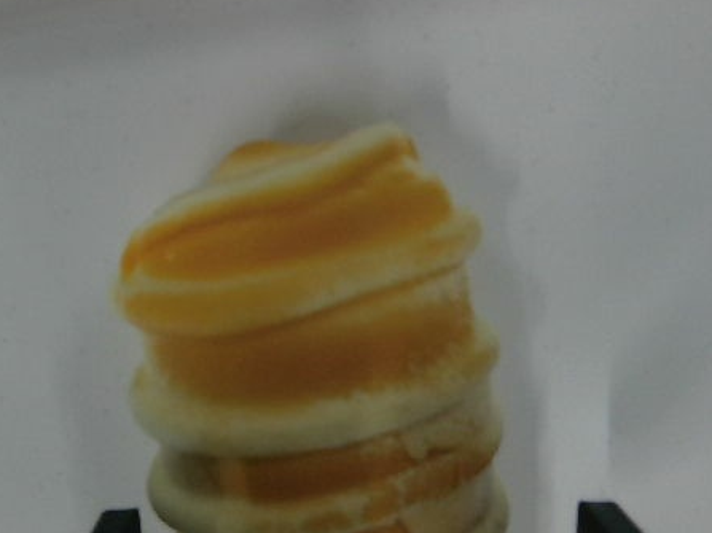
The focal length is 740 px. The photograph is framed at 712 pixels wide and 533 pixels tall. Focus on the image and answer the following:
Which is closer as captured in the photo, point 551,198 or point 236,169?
point 236,169

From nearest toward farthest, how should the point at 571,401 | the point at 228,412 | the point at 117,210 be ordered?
1. the point at 228,412
2. the point at 117,210
3. the point at 571,401

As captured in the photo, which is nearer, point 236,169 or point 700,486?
point 236,169

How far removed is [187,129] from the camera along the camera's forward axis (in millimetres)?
141

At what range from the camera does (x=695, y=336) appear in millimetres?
168

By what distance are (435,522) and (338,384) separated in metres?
0.033

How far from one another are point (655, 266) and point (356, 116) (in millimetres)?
71

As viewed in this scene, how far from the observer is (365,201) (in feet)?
0.390

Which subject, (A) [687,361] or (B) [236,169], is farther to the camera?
(A) [687,361]

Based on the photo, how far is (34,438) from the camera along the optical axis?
156mm

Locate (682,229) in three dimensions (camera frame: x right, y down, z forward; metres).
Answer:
(0.068, -0.008, 0.160)

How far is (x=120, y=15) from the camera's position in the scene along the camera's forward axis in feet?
0.436

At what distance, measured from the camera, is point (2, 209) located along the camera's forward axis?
0.463 ft

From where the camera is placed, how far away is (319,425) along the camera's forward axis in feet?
0.383

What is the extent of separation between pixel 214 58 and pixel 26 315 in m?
0.065

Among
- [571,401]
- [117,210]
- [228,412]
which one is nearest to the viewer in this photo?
[228,412]

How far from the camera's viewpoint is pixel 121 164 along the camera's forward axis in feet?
0.464

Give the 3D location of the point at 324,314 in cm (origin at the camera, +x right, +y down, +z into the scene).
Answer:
(-0.5, 0.7, 11.6)

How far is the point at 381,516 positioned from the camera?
123 mm

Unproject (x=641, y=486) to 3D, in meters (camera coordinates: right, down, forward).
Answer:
(0.066, 0.051, 0.178)

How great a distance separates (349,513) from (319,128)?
0.234ft

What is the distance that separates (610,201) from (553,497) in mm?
70

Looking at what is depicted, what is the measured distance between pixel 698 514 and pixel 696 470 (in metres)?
0.012
